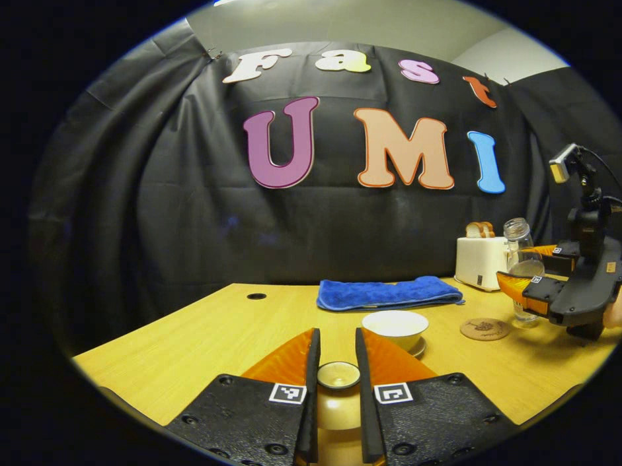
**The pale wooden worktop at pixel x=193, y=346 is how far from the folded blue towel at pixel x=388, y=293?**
380 mm or so.

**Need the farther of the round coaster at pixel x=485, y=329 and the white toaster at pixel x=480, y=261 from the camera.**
The white toaster lies farther out.

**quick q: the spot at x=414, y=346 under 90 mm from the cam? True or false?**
false

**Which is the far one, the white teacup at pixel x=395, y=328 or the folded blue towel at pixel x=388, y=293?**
The folded blue towel, by depth.

